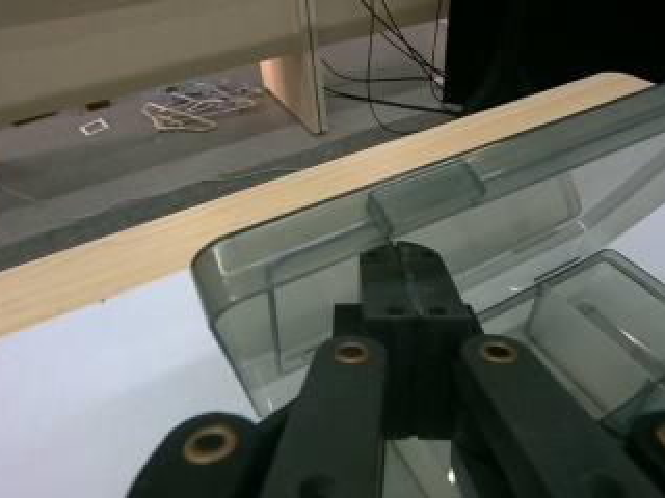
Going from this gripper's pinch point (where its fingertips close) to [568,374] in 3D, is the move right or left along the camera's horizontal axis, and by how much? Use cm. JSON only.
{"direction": "right", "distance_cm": 10.3}

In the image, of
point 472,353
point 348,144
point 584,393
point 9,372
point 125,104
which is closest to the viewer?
point 472,353

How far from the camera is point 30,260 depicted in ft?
4.450

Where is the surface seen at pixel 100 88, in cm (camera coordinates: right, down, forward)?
(-67.8, -47.4, 136.1)

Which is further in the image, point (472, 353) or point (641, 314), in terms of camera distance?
point (641, 314)

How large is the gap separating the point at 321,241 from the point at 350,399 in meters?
0.037

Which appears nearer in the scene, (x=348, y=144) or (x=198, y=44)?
(x=198, y=44)

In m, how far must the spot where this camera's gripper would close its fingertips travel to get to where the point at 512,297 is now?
0.127

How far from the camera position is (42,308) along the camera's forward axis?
326 mm

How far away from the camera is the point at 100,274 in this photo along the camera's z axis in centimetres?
34.6

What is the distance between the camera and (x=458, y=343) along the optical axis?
7.7cm

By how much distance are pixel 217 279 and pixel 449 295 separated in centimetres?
4.4

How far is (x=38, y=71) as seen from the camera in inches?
49.79

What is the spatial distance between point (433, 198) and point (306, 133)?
176.3 cm

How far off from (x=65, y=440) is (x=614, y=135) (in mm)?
263

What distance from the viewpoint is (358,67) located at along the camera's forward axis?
2172mm

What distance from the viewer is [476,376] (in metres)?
0.064

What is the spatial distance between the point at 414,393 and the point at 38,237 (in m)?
1.635

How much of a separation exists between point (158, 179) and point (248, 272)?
1.674 m

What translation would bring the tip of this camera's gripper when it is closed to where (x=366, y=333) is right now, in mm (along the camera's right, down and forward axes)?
(-10, 7, -32)

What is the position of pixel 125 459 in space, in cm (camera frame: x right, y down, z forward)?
(-9.7, 10.0, 21.8)

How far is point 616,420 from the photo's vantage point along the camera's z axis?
170 mm

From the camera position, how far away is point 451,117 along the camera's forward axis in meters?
1.759

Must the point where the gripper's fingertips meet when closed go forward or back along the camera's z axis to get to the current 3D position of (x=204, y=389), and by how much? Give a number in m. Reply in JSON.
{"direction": "forward", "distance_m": 0.129}

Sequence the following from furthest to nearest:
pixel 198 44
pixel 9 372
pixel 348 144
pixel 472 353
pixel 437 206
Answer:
1. pixel 348 144
2. pixel 198 44
3. pixel 9 372
4. pixel 437 206
5. pixel 472 353

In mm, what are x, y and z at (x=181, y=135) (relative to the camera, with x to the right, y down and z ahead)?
(-605, -459, 1860)

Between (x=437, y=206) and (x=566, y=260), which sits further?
(x=566, y=260)
